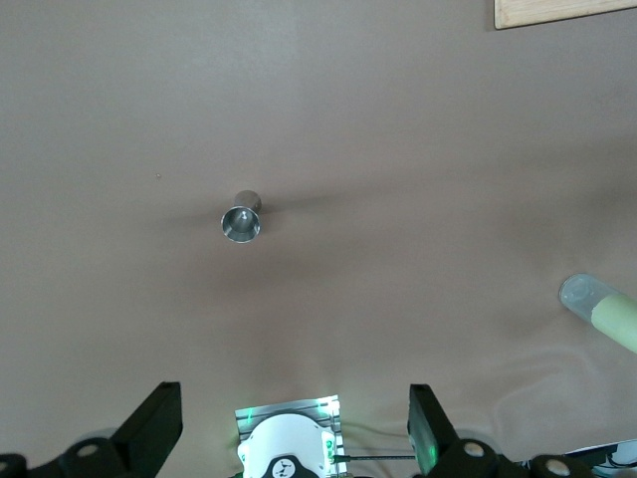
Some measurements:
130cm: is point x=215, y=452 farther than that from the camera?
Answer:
No.
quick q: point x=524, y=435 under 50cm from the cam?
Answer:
No.
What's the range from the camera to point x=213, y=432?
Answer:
About 74.0cm.
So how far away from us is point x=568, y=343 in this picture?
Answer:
About 76.8cm.
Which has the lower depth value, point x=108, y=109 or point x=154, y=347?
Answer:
Point x=108, y=109.
